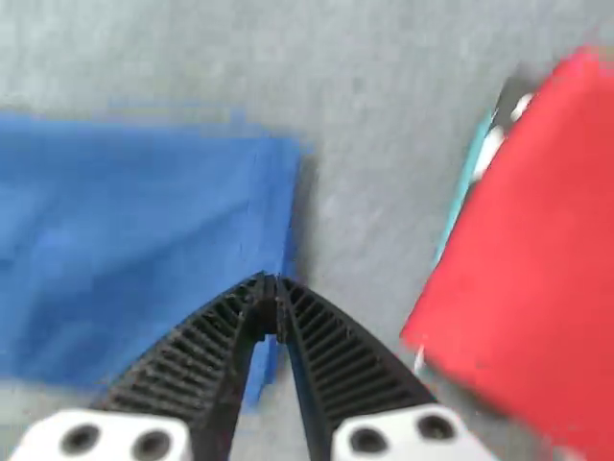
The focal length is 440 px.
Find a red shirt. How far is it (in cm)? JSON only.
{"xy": [537, 279], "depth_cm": 17.1}
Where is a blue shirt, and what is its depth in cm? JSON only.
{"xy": [135, 250], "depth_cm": 24.5}
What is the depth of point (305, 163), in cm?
23.3
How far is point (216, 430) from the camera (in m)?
0.09
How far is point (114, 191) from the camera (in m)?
0.24
